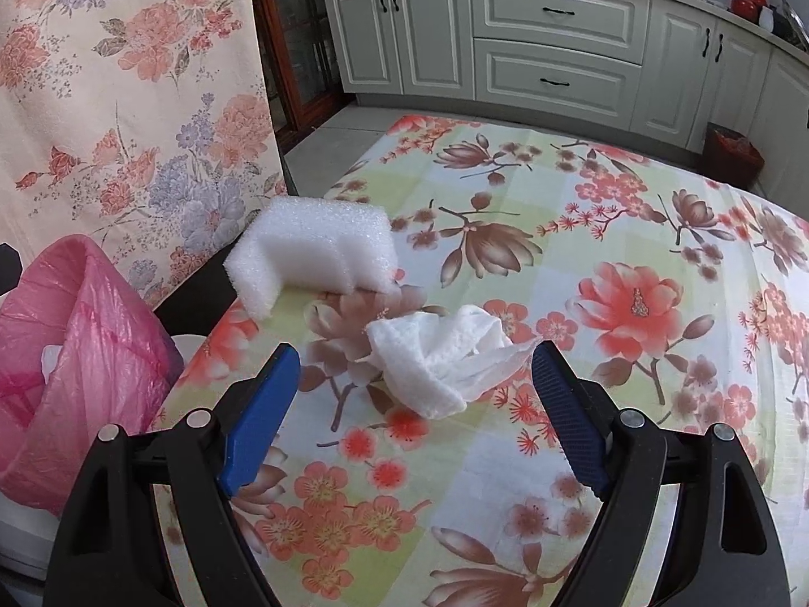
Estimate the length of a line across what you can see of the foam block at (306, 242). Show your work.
Actual size ~ 5.9 cm
Edges: (296, 196), (317, 289)
Size in the image = sqrt((317 - 296)**2 + (289 - 196)**2) = 95 px
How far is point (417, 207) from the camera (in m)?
0.27
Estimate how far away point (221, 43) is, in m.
0.39
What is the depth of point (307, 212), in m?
0.20
